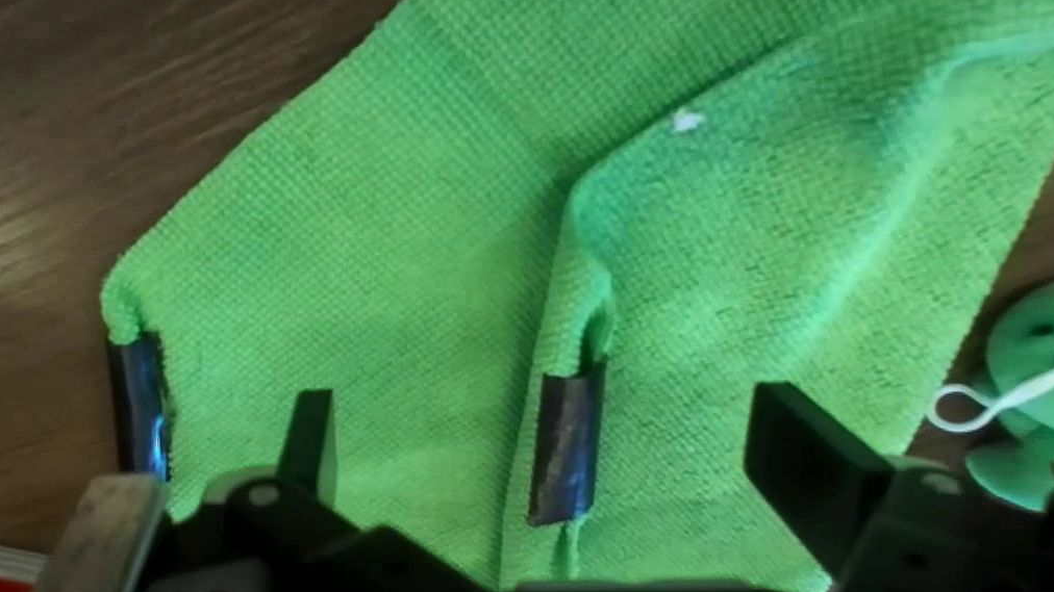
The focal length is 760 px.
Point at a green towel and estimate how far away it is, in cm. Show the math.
Pixel: (473, 224)
Opposite edges: (111, 274), (994, 274)
Size in pixels = 994 - 111 = 883 px
Real size ≈ 20.5 cm
Depth = focal length · real size / size in pixels = 760 · 20.5 / 883 = 17.6 cm
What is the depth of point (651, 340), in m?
0.188
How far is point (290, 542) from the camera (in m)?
0.101
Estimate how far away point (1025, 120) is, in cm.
16.0
